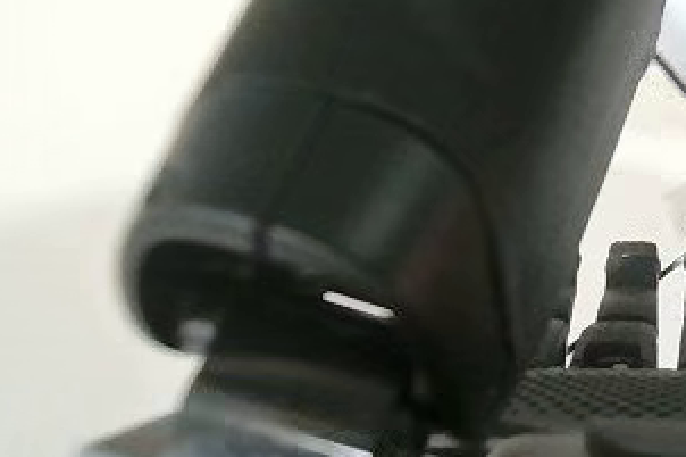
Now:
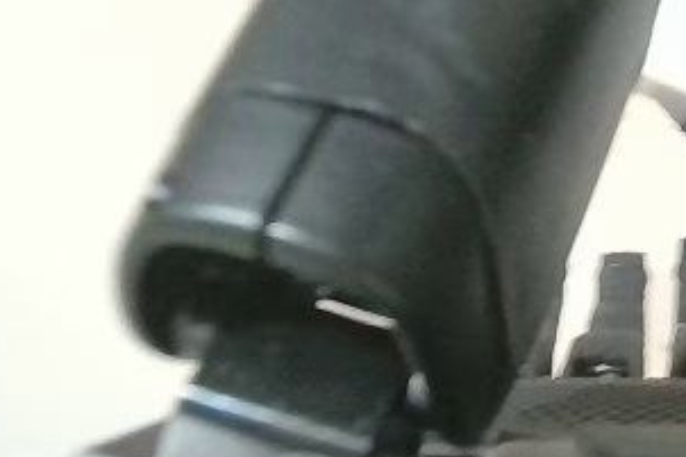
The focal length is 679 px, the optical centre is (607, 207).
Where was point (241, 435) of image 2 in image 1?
moved
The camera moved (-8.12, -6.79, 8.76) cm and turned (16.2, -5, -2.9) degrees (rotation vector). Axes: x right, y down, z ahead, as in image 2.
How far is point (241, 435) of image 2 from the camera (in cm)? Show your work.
Match in image 1: it moved, so can't triangulate
Depth: about 5.0 cm
